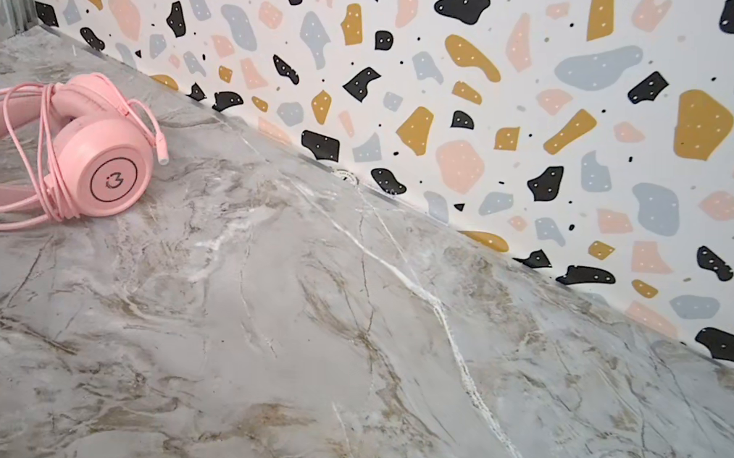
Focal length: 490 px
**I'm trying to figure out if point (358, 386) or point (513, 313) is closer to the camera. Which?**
point (358, 386)

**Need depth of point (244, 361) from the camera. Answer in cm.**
around 41.5 centimeters

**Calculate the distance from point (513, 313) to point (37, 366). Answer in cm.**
around 47.2 centimeters

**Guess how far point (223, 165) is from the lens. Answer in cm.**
around 59.2 centimeters

